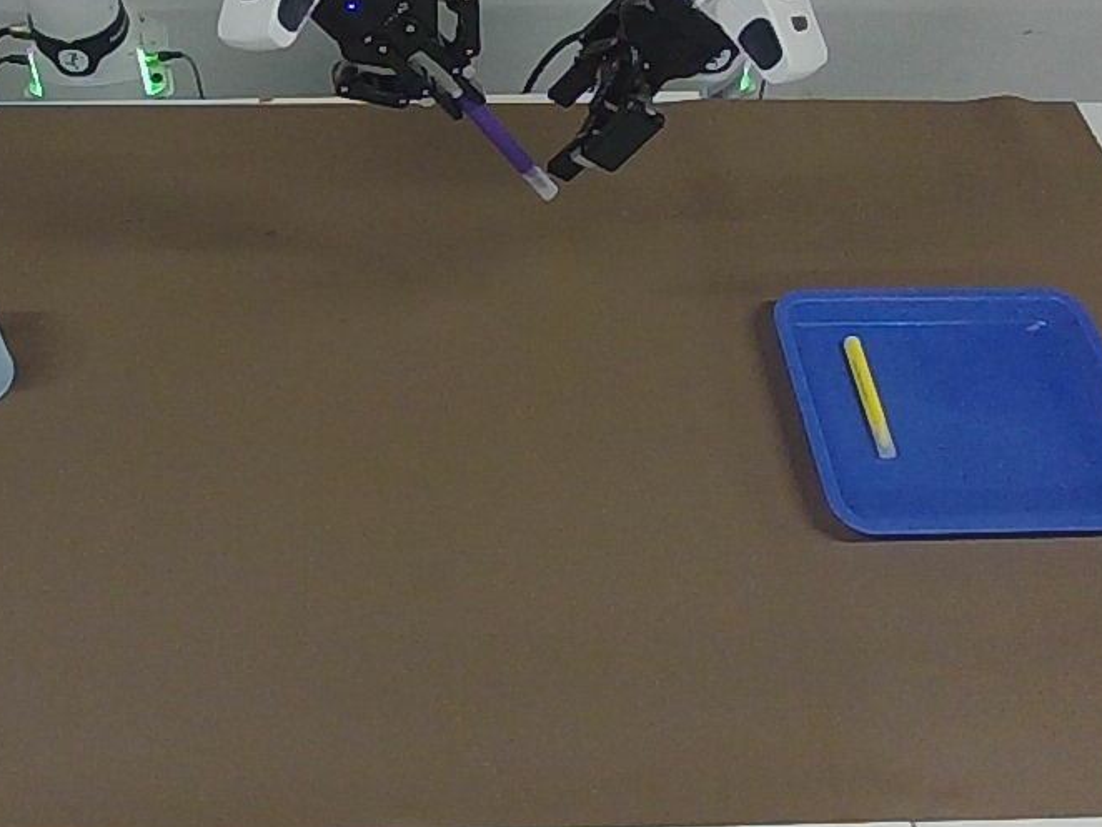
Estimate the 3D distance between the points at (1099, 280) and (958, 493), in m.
0.349
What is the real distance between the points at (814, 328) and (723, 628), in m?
0.339
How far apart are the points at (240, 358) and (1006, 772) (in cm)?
75.2
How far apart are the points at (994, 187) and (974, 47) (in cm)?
105.1
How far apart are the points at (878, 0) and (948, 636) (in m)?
1.437
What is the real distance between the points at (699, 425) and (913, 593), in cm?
23.1
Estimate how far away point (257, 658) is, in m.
0.861
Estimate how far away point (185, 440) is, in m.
0.977
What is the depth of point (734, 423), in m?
0.996
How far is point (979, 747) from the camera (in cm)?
82.5
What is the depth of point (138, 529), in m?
0.924
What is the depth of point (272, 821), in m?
0.787
